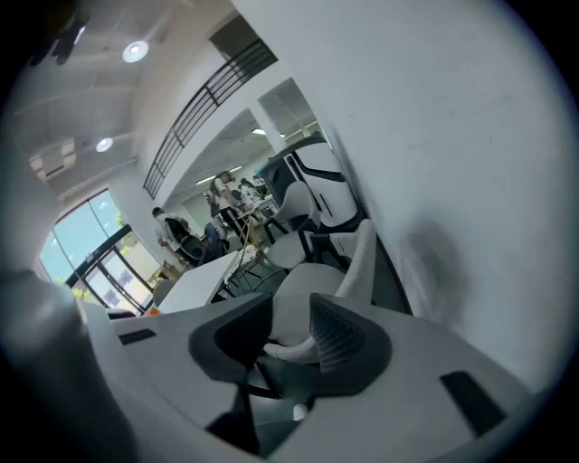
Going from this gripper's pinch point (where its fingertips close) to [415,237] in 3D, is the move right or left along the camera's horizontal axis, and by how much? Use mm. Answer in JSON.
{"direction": "right", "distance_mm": 429}

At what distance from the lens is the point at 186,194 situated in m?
4.85

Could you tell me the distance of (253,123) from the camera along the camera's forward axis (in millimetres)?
3456

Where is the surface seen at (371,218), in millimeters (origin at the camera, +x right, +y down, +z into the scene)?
(729, -84, 1132)

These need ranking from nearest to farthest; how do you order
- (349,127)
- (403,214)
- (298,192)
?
1. (403,214)
2. (349,127)
3. (298,192)

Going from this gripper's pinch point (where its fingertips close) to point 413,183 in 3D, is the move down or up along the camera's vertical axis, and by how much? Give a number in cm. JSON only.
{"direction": "up", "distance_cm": 16.9}

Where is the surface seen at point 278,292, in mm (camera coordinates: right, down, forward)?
(-68, 349, 691)

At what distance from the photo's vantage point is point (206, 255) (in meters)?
1.43

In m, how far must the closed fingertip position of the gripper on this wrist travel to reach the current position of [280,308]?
0.59

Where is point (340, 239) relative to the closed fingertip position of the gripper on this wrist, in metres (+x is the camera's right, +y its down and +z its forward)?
(0.207, -0.007, 0.422)

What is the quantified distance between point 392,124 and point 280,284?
1530 millimetres

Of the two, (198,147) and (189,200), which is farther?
(189,200)

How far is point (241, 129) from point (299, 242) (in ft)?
13.29

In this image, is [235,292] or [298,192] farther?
[235,292]

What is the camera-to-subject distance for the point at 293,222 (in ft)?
4.18

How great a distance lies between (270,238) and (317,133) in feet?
3.38

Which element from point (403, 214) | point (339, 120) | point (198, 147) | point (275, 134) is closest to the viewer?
point (403, 214)

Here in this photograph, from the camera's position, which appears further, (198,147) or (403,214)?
(198,147)

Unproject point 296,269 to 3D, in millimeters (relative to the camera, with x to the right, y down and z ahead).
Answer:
(32, 248, 780)

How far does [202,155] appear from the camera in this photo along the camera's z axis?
10.154 feet

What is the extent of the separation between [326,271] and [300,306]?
0.706ft

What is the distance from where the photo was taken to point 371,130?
14.95 inches

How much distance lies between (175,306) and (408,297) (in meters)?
1.24

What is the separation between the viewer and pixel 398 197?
412 millimetres

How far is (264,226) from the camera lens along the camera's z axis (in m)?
1.17

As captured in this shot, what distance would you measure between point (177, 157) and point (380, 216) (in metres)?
4.86

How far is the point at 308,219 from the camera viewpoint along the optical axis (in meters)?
0.81
